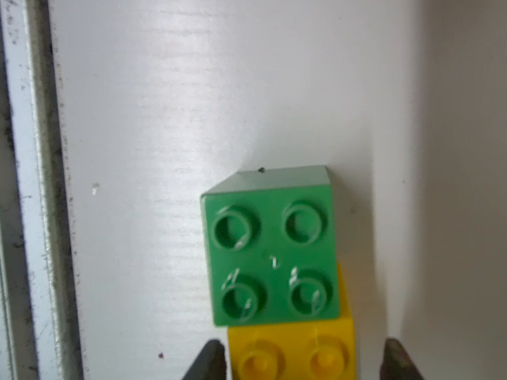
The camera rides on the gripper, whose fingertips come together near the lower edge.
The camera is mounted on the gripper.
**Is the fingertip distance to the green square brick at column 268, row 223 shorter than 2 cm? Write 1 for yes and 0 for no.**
0

